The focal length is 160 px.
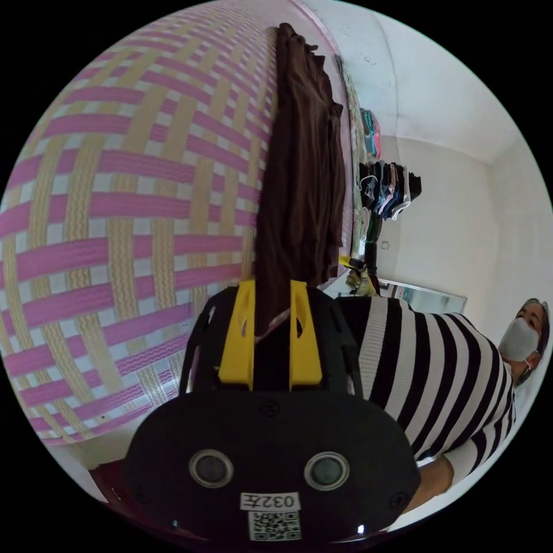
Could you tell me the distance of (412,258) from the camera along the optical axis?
71.93 inches

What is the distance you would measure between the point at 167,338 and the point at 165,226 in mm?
88

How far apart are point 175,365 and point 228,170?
7.35 inches

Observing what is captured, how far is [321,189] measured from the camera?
30.9 cm

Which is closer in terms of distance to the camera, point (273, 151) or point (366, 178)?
point (273, 151)

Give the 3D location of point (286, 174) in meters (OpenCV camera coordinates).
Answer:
(0.009, -0.140, 0.184)

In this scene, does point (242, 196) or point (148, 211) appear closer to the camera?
point (148, 211)

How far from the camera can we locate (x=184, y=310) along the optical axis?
0.403 ft

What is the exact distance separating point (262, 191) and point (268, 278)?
10.6 cm

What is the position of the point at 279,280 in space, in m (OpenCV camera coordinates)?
(0.001, -0.002, 0.232)

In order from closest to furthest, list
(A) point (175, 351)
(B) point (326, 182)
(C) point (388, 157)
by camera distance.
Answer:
(A) point (175, 351), (B) point (326, 182), (C) point (388, 157)

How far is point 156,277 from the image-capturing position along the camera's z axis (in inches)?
3.83

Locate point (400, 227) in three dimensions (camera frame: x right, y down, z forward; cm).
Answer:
(172.7, -78.1, 184.4)

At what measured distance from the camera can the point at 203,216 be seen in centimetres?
12.0

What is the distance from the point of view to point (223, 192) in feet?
0.425

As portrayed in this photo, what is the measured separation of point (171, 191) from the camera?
0.299 ft

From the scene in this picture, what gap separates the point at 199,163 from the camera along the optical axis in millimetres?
101

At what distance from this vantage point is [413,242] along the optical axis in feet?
5.836

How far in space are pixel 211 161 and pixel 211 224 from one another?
0.057 meters

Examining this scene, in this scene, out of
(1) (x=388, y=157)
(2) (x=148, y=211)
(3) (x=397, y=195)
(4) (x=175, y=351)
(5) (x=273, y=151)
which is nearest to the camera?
(2) (x=148, y=211)

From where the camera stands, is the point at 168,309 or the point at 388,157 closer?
the point at 168,309

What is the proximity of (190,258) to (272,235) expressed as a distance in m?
0.105
